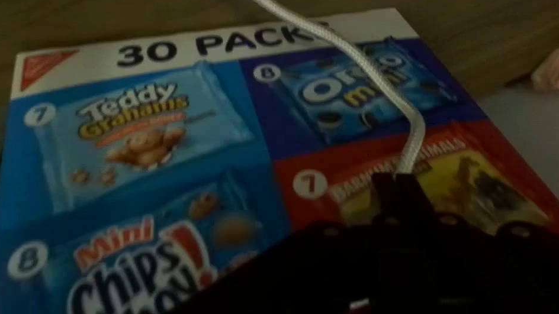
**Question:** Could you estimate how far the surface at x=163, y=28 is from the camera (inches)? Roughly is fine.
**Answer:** About 11 in

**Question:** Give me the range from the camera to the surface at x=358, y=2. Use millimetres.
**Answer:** About 286 mm

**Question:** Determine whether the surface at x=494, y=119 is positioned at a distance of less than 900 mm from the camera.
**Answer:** Yes

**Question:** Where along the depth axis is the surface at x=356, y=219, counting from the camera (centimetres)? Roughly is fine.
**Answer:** About 17 cm

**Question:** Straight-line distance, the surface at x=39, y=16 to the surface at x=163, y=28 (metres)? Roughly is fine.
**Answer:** About 0.06 m

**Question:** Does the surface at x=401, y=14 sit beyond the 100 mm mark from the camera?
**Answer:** Yes

